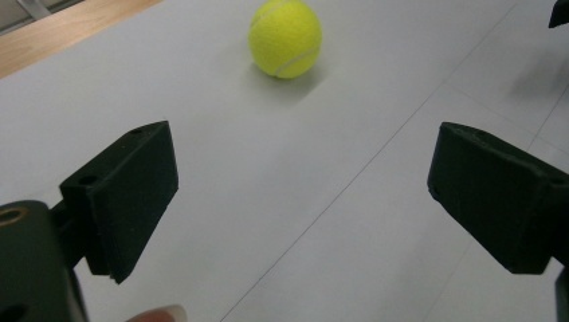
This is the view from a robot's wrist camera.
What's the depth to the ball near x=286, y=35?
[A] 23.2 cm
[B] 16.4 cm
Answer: [A]
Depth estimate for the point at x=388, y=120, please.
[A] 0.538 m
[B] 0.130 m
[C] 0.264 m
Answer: [C]
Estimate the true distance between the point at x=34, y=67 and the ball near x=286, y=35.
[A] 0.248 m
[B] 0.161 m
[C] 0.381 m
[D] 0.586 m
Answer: [A]
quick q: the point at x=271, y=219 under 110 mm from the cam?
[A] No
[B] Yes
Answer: [A]
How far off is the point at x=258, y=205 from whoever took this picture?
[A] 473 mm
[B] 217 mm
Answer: [B]
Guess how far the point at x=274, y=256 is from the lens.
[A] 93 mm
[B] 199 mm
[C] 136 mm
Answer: [B]
